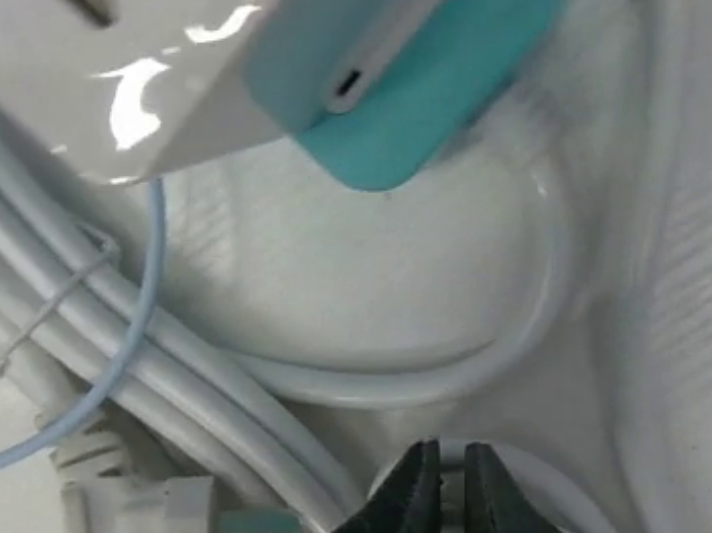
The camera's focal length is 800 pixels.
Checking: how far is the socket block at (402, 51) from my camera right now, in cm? 11.4 cm
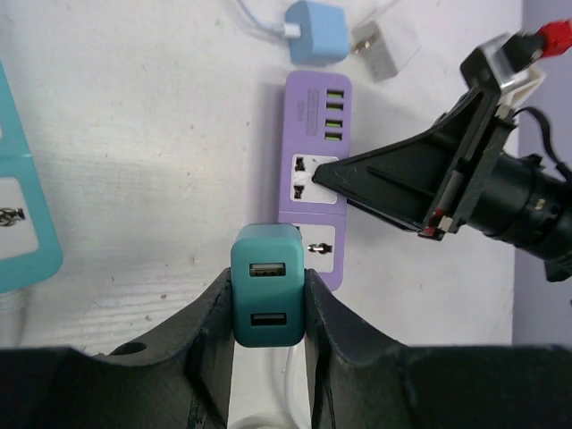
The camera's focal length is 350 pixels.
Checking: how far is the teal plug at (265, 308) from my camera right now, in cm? 12.0 cm
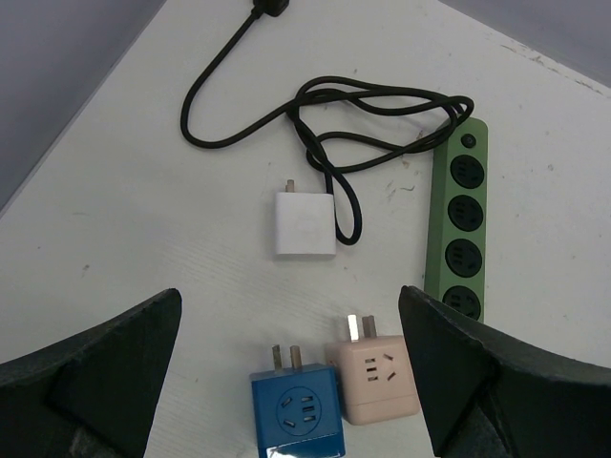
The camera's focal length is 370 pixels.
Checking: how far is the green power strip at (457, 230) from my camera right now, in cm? 34.6 cm
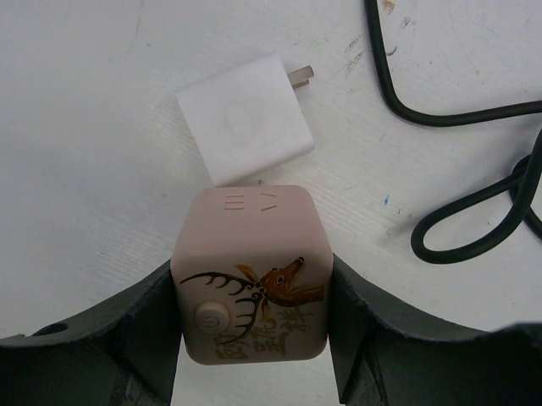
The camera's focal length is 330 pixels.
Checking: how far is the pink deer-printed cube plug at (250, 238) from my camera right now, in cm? 11.0 cm
